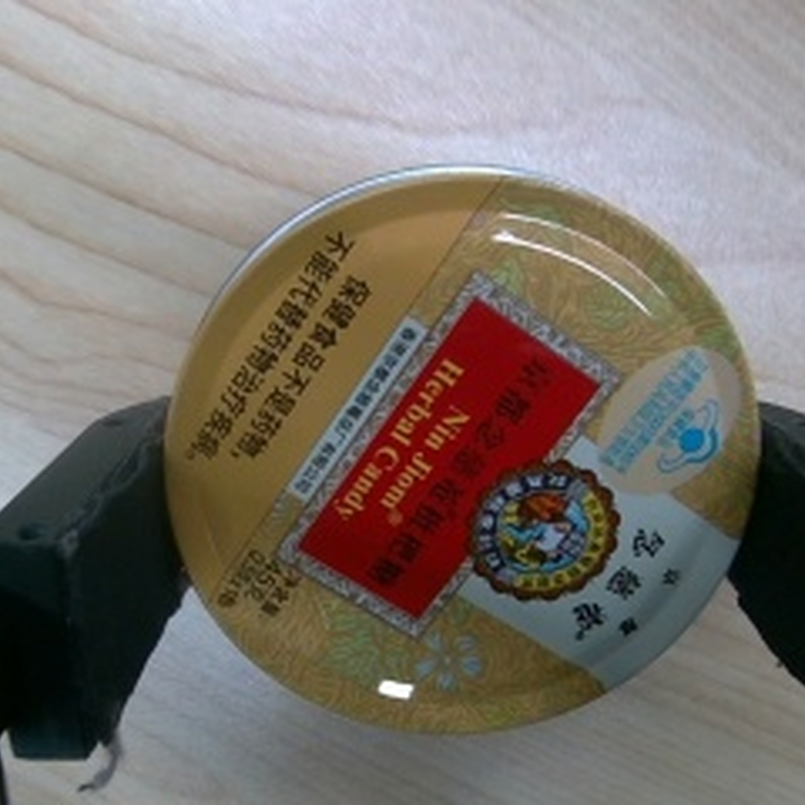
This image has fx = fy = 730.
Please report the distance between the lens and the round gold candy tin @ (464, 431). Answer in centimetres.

Roughly 7.9 cm.

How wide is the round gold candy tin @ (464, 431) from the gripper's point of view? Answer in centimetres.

Roughly 6.6 cm.

